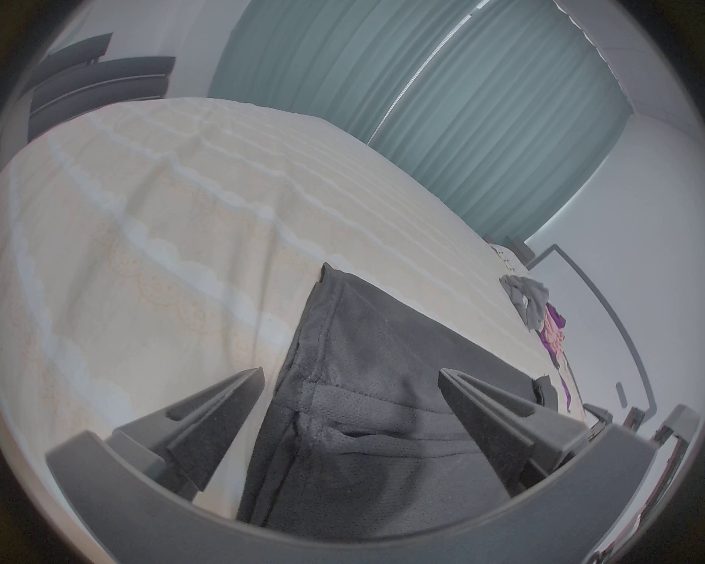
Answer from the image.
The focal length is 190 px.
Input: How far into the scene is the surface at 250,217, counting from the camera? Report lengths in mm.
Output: 137 mm
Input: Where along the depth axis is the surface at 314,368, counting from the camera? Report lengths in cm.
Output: 9.3 cm
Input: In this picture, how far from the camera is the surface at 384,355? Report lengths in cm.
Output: 12.1 cm
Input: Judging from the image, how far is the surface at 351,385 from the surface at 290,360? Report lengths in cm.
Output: 3.6 cm
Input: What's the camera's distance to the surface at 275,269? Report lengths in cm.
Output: 12.2 cm
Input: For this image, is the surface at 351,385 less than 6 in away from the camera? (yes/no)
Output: yes
